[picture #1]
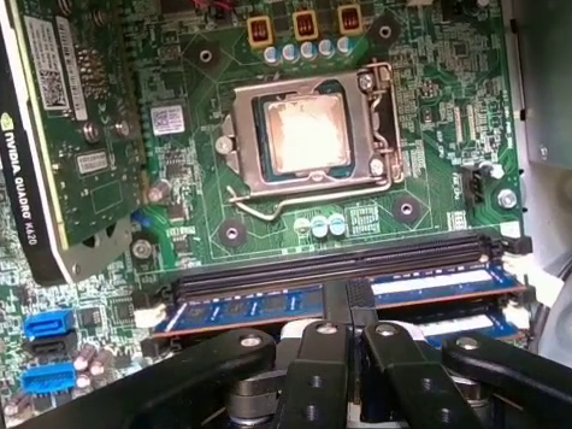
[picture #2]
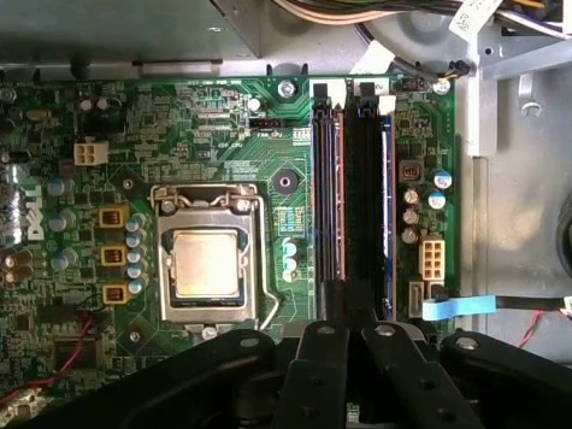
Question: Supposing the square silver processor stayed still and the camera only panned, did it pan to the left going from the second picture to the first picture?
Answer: yes

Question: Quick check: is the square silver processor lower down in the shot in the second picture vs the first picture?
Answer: yes

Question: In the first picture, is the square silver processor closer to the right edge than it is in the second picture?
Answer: yes

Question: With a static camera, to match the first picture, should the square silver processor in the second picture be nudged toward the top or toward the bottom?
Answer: toward the top

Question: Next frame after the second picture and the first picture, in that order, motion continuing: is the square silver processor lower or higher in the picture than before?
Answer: higher

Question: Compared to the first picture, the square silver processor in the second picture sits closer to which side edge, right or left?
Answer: left

